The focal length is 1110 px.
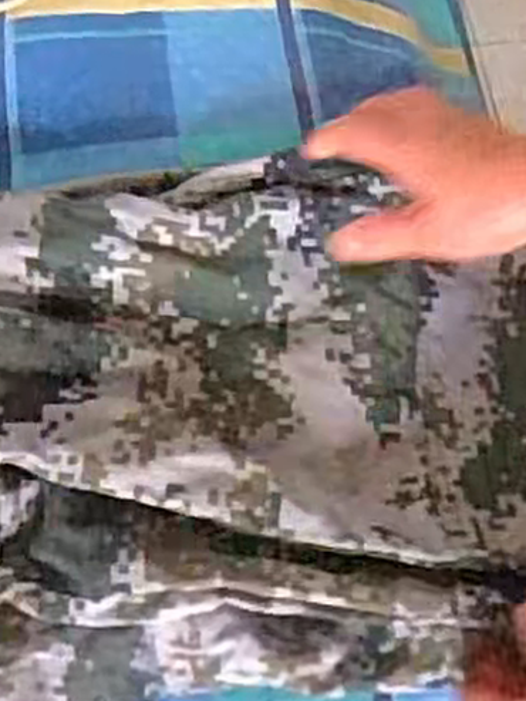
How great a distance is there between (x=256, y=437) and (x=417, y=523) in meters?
0.093

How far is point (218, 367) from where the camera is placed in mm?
608

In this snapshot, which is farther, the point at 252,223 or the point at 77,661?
the point at 252,223

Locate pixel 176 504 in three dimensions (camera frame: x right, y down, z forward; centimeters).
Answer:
(-4.2, 7.2, 55.0)

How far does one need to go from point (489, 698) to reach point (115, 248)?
282mm

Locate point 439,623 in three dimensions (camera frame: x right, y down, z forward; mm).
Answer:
(79, 121, 534)

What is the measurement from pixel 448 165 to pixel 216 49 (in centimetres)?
24.2

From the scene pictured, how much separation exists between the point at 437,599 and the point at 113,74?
1.196 feet

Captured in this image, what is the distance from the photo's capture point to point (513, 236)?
50.7 centimetres

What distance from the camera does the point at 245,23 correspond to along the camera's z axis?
70.8cm

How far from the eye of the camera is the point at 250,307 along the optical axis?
625 mm

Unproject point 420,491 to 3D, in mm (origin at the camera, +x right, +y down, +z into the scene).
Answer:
(79, 69, 589)

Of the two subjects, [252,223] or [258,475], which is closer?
[258,475]

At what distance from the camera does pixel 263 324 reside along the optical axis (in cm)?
62.8

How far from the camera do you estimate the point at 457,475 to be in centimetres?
59.5

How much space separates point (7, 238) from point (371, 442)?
22.3 centimetres

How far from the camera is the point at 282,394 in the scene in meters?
0.606

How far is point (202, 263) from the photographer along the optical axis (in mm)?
613

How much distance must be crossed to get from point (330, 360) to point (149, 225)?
122 mm

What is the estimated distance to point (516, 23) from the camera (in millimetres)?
1466
